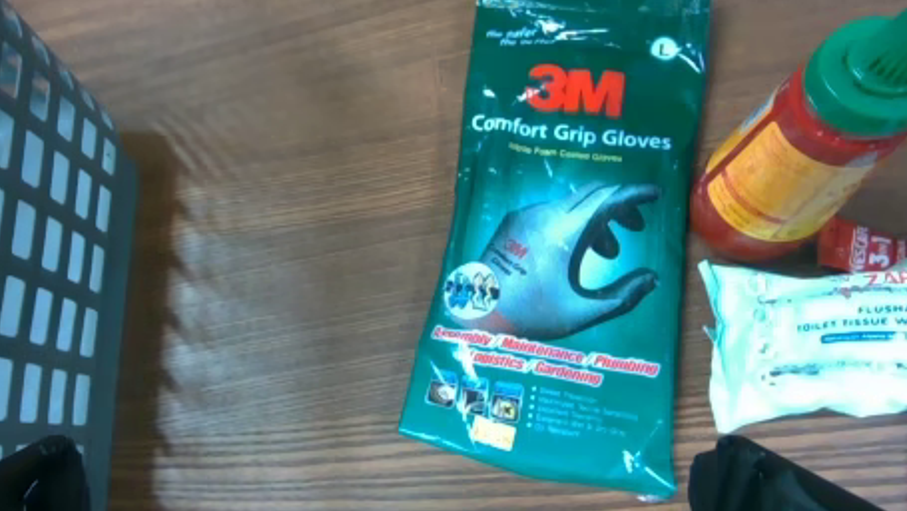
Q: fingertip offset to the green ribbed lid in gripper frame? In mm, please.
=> right by 157, up by 31, forward by 143
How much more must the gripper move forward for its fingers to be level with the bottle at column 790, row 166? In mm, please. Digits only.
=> 174
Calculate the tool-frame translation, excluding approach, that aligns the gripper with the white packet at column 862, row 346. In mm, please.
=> right by 213, down by 102
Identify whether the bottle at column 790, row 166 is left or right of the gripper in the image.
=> right
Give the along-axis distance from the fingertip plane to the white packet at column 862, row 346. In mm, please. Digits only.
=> 174
